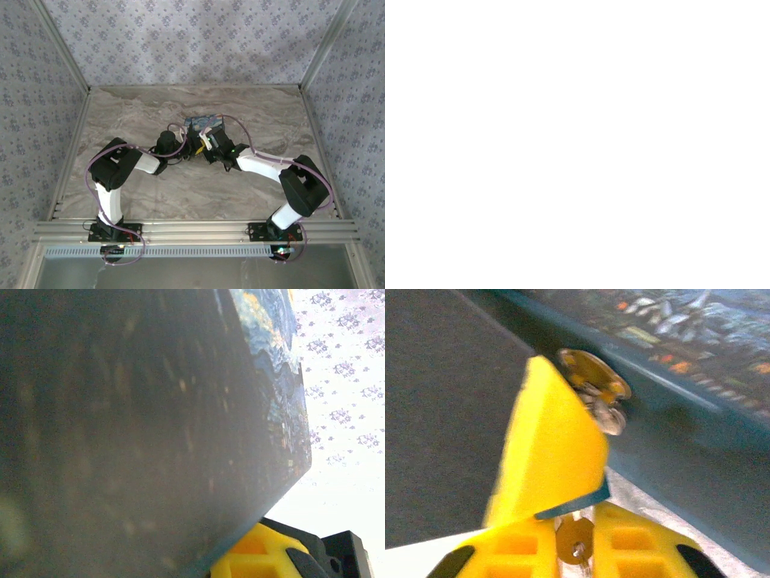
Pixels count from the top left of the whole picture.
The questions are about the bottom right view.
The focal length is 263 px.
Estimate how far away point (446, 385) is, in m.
0.05
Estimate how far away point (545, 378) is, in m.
0.06
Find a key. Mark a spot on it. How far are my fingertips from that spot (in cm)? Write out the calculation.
Where the fingertips would meet: pixel (574, 516), depth ≈ 9.3 cm
Key: pixel (573, 543), depth ≈ 7.7 cm
Forward = object depth − fingertip depth = 7.7 − 9.3 = -1.6 cm
Right of the fingertips ≈ 0.0 cm
Down from the fingertips ≈ 0.2 cm
Distance = √(forward² + right² + down²) = √((-1.6)² + 0.0² + 0.2²) = 1.6 cm
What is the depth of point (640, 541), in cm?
7.2
